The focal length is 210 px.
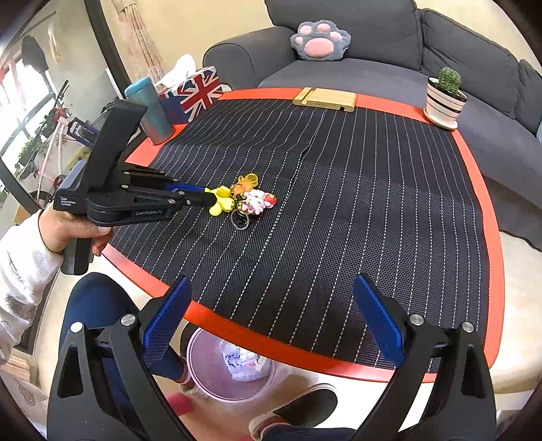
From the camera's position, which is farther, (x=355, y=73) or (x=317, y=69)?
(x=317, y=69)

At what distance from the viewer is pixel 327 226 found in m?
0.22

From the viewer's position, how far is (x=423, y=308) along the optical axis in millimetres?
146

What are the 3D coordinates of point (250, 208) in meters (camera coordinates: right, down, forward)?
(-0.022, -0.012, 0.221)

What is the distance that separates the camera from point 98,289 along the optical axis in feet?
0.77

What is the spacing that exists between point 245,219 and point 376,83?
649 millimetres

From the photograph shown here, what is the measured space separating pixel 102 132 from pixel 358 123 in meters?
0.37

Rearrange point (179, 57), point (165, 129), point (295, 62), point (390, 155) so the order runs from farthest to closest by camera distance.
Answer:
1. point (179, 57)
2. point (295, 62)
3. point (165, 129)
4. point (390, 155)

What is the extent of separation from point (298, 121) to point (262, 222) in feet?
0.73

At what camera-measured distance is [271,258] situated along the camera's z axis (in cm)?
20.7

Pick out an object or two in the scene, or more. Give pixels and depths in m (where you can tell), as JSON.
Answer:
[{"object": "Union Jack tissue box", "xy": [196, 91], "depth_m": 0.412}, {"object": "trash bin", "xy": [234, 366], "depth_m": 0.489}, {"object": "potted cactus", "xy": [444, 98]}, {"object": "orange table", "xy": [476, 176]}, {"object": "wooden phone stand", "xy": [325, 98], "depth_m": 0.363}, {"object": "teal tumbler", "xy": [152, 108], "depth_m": 0.342}]

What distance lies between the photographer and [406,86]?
1.638 feet

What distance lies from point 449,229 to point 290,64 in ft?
2.96

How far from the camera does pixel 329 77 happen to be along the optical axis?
563 mm

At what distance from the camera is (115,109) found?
0.11 metres

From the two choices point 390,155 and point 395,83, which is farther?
point 395,83

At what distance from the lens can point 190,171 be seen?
0.31 meters

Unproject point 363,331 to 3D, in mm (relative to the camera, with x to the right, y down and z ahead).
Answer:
(81, 97, 151)
